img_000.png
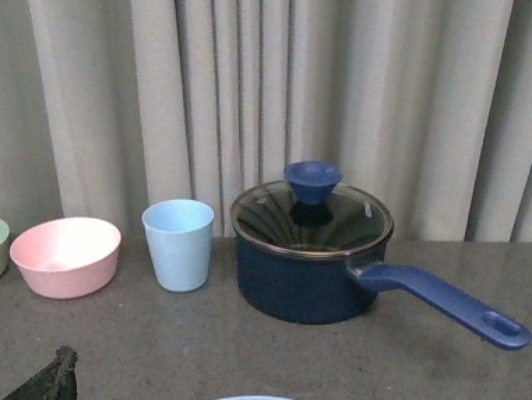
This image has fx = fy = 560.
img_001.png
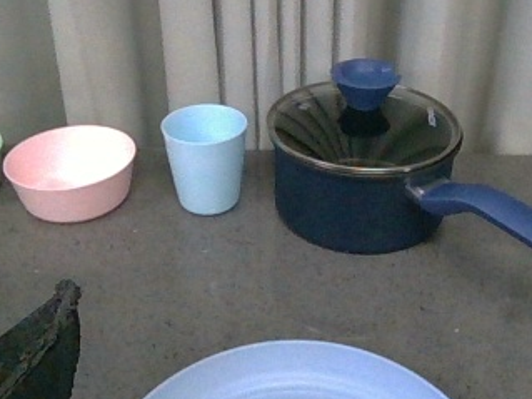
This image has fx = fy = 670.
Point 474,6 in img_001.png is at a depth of six hundred forty-four millimetres.
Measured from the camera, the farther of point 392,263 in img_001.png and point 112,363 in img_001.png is point 392,263 in img_001.png.
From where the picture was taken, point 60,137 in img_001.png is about six hundred sixty-four millimetres away.
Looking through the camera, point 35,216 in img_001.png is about six hundred nine millimetres away.
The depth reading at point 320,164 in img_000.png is five hundred eighty-seven millimetres.
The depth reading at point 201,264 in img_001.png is five hundred fifty-five millimetres.
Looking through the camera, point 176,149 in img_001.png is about five hundred seventy-five millimetres away.
